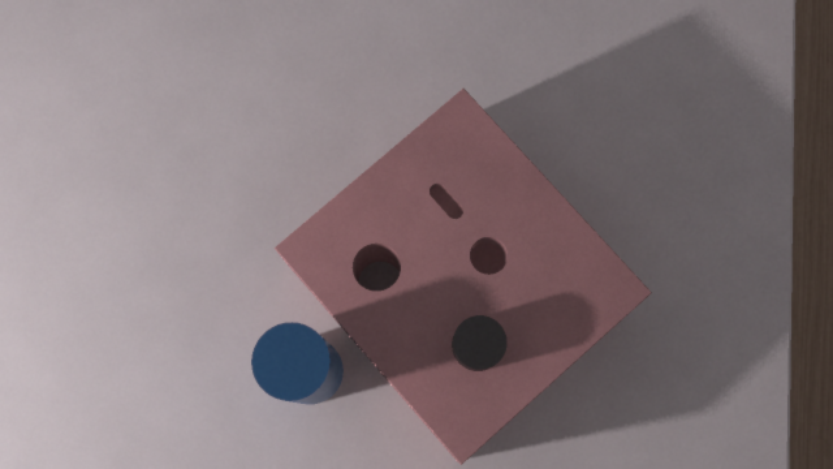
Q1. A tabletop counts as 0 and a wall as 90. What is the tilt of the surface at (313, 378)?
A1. 0 degrees

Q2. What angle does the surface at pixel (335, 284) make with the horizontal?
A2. 0 degrees

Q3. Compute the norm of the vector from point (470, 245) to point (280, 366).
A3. 11 centimeters

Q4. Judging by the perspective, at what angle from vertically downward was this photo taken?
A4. 10 degrees

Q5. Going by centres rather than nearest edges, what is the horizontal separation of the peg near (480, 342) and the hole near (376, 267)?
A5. 6 centimeters

